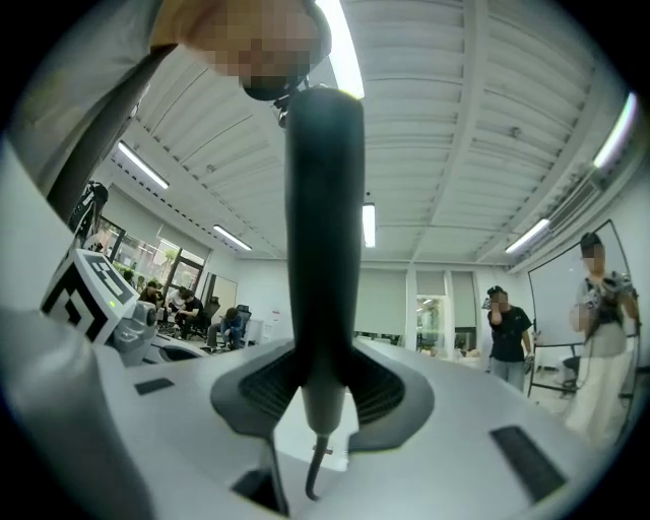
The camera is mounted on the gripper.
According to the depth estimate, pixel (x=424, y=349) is 2.83 metres from the camera.
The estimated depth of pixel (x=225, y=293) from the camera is 3.95 metres.
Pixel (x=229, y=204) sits 2.51 metres from the camera.
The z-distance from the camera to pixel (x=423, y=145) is 1.24 metres.
